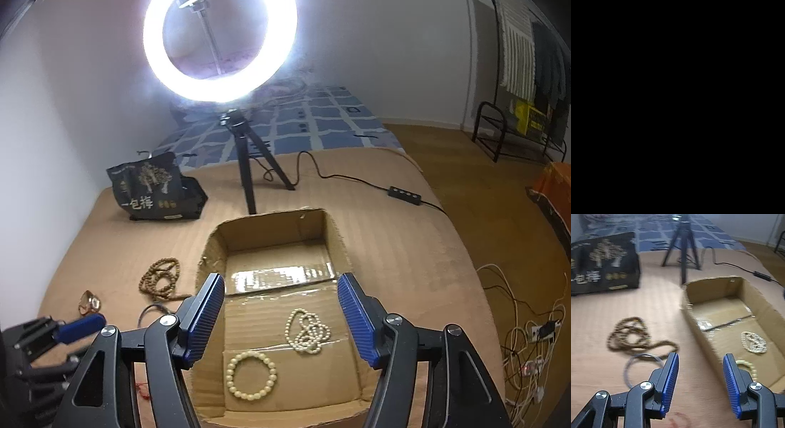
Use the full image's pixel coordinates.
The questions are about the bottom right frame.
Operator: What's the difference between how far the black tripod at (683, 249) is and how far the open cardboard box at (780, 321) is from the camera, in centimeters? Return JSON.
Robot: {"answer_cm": 8.9}
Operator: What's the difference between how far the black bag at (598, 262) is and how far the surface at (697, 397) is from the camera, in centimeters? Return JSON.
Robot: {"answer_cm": 9.7}
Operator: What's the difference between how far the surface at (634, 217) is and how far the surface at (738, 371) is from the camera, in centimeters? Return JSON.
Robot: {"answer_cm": 76.8}
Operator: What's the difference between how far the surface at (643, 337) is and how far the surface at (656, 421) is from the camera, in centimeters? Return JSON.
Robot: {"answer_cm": 9.7}
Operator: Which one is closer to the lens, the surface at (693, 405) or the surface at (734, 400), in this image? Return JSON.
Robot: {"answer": "surface at (734, 400)"}
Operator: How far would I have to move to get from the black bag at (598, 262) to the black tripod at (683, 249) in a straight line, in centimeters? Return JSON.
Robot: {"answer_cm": 21.6}
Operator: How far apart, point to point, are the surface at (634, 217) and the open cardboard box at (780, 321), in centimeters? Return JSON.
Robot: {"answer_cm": 107.9}
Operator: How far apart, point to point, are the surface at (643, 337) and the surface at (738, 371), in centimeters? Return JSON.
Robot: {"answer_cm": 22.9}
